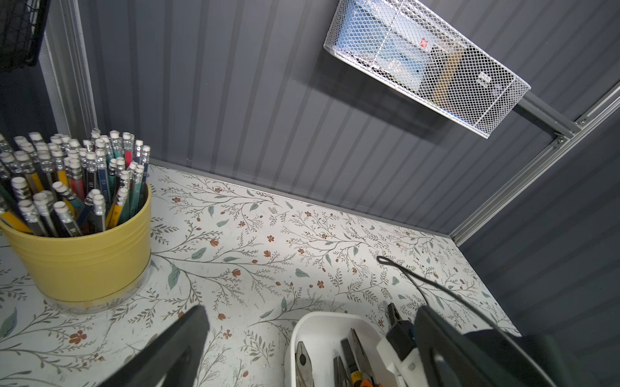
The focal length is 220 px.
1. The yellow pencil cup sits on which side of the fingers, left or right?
left
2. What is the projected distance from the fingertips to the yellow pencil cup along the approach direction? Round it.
approximately 11 centimetres
